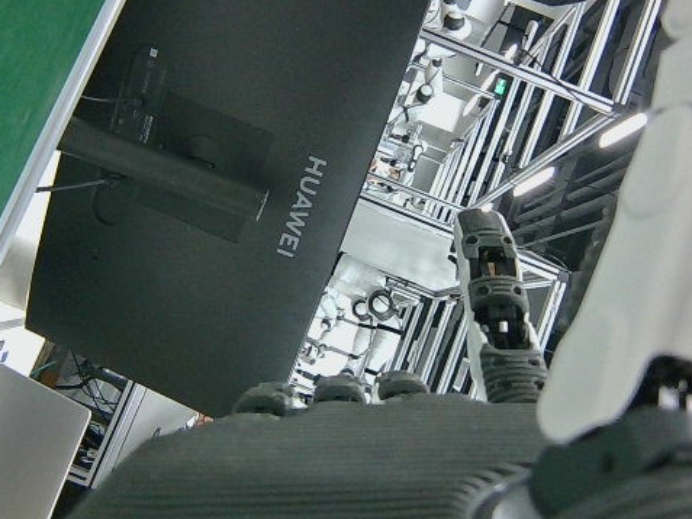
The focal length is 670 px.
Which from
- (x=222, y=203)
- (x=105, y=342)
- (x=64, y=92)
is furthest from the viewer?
(x=105, y=342)

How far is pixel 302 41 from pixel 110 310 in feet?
1.177

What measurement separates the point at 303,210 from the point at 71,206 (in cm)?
25.9

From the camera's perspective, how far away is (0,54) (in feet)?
0.769

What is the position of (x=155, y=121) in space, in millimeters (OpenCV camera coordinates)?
(-195, -142, 688)

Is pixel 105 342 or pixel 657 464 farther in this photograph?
pixel 105 342

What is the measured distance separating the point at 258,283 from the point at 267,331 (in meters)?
0.052

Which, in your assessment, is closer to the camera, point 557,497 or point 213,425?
point 557,497

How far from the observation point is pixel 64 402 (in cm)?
80.0

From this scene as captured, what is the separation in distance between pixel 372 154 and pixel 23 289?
18.57 inches

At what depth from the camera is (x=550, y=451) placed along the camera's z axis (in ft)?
0.248

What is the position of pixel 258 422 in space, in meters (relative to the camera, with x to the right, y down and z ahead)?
(-0.013, 0.024, 0.098)

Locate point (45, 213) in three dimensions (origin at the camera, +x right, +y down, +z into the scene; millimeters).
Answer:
(-328, -50, 740)

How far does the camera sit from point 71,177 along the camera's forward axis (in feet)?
2.362

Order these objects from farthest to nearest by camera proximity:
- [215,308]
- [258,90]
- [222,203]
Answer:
[215,308] → [258,90] → [222,203]

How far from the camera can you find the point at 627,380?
7.2 centimetres

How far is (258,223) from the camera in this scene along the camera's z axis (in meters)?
0.682

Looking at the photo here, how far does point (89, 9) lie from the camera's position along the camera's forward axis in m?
0.284

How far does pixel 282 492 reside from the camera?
80 millimetres

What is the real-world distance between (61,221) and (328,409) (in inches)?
27.75

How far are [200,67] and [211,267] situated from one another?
203 mm

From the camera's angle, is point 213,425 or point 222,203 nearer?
point 213,425

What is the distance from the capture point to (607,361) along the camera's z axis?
2.93 inches
